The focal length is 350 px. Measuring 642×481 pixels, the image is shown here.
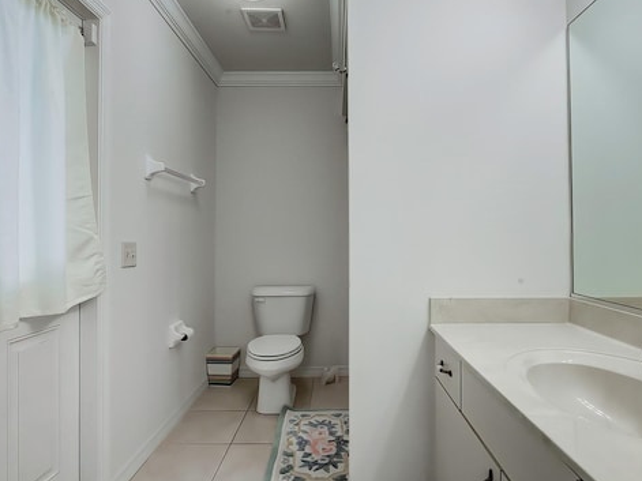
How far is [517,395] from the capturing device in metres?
0.70

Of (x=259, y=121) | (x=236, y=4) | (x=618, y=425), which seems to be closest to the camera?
(x=618, y=425)

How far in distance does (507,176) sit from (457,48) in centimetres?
52

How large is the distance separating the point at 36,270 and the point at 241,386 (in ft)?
5.82

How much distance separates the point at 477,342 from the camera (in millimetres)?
1058

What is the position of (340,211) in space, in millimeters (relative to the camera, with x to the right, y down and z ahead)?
(159, -232, 2771)

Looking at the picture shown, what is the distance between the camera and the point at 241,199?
280 centimetres

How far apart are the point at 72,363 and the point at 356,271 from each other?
113 cm

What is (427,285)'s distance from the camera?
129cm

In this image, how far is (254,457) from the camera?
175 centimetres

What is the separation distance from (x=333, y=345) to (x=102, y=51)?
230cm

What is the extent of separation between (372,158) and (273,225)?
64.0 inches

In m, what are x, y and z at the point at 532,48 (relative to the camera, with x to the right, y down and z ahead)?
(0.80, -0.73, 1.26)

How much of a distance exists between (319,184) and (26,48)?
1.91 meters

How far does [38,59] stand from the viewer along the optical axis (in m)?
1.14

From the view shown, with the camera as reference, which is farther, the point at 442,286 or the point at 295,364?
the point at 295,364

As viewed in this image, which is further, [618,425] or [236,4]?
[236,4]

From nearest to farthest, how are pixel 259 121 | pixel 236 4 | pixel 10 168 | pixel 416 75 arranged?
pixel 10 168 < pixel 416 75 < pixel 236 4 < pixel 259 121

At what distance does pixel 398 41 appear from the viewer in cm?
127

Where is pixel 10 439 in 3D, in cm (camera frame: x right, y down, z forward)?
(-95, 61, 112)

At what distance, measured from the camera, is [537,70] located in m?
1.26

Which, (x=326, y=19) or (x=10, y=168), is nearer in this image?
(x=10, y=168)

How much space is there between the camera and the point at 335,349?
2.77 metres
